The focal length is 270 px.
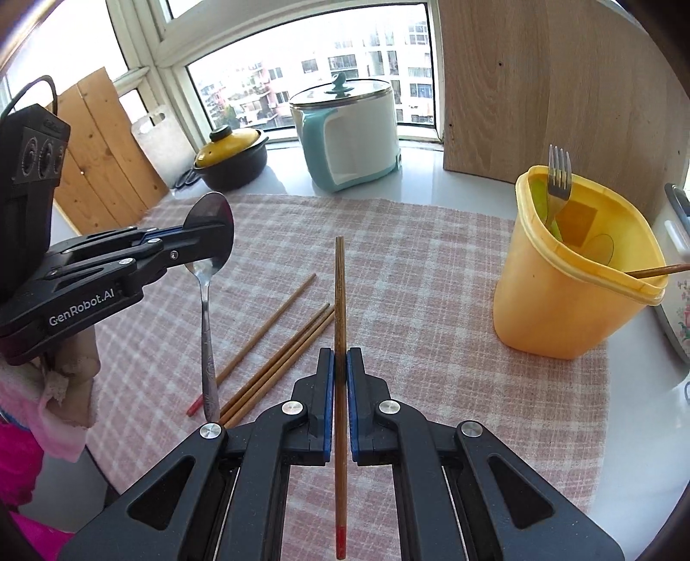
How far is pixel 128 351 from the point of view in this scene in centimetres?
29.9

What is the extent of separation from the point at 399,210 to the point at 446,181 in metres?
0.12

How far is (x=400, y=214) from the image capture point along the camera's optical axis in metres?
0.35

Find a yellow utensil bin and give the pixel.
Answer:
(573, 268)

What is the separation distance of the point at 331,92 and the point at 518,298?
377mm

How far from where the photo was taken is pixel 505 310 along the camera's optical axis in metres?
0.20

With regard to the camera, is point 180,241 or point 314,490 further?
point 314,490

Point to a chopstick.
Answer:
(655, 271)

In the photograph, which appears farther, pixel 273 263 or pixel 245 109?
pixel 245 109

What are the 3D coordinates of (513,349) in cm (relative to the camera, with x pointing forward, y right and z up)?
(21.5, 17.0, -6.1)

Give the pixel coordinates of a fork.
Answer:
(558, 177)

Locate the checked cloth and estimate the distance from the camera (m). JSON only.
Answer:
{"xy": [431, 302], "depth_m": 0.264}

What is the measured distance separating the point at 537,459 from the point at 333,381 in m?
0.22

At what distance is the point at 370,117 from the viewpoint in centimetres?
32.0

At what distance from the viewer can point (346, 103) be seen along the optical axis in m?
0.29

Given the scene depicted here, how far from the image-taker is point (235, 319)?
11.67 inches

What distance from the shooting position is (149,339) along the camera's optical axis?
303 mm

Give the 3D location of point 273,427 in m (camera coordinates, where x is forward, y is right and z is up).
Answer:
(0.069, -0.020, -0.041)

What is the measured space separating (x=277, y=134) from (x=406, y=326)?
58.4 cm

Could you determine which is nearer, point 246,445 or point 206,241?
point 246,445

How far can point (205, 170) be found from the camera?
43.2 centimetres

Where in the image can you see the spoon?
(207, 302)
